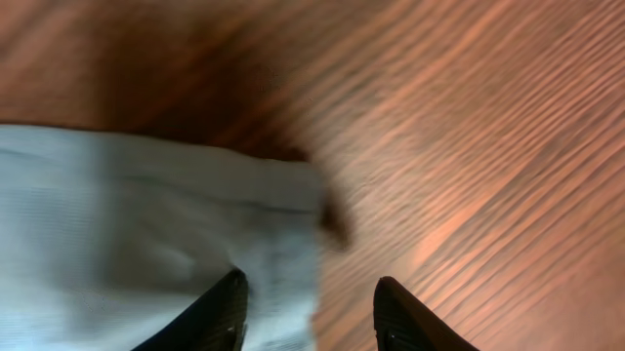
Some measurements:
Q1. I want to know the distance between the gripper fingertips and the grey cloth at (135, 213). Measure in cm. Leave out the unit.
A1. 5.4

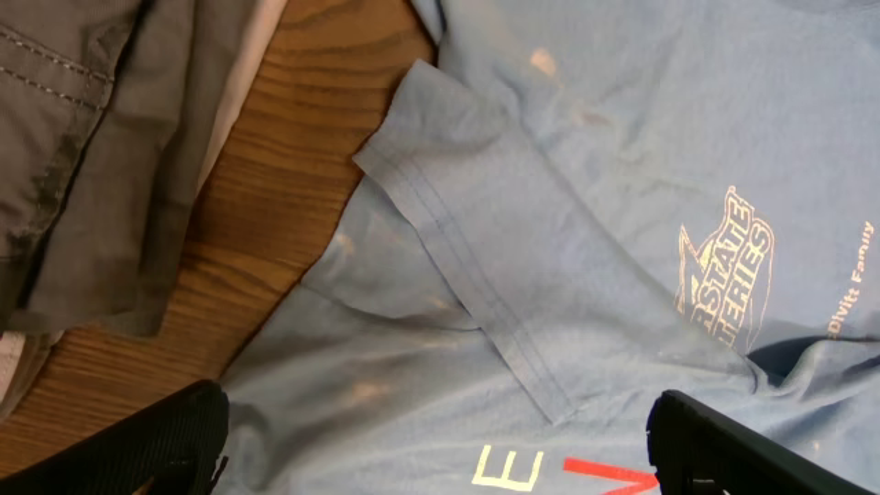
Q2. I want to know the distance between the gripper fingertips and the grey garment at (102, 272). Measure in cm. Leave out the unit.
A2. 10.9

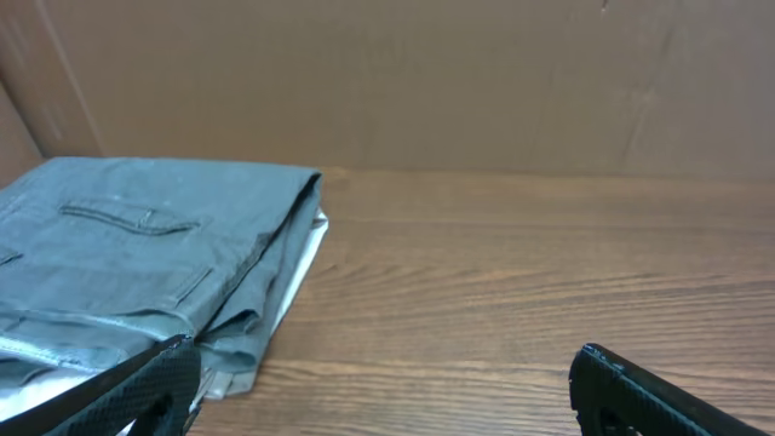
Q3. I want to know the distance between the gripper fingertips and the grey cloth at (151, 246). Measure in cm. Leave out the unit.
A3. 27.7

